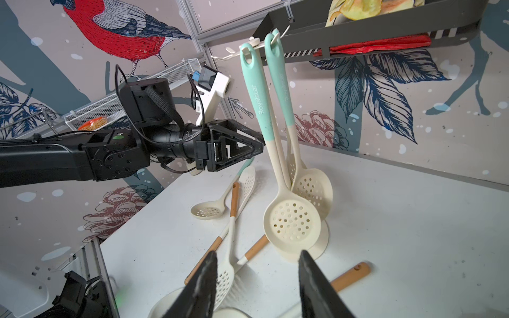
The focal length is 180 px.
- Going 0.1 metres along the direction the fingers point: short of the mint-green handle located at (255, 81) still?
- Yes
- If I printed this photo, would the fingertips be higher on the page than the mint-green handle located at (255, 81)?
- No
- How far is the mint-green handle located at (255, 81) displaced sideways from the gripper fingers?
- 0.002 metres left
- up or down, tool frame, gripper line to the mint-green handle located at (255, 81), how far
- 0.069 metres up
